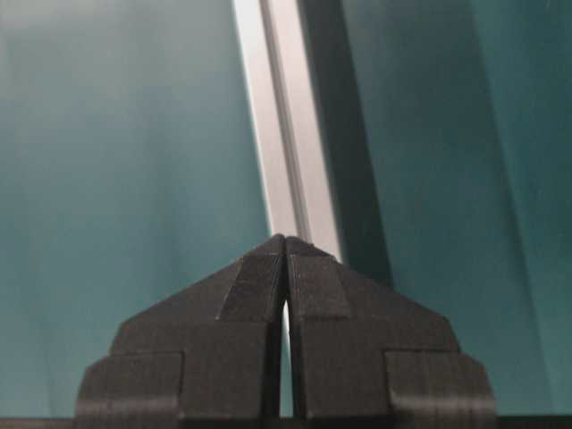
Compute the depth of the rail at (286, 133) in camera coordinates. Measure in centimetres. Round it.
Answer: Approximately 29 centimetres
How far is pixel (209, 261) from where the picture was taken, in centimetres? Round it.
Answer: Approximately 31 centimetres
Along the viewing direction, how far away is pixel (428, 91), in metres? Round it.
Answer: Approximately 0.30 metres
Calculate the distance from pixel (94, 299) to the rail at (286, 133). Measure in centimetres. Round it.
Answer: Approximately 14 centimetres
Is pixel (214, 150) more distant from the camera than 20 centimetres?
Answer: Yes
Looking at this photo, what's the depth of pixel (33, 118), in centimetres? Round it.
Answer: Approximately 33 centimetres
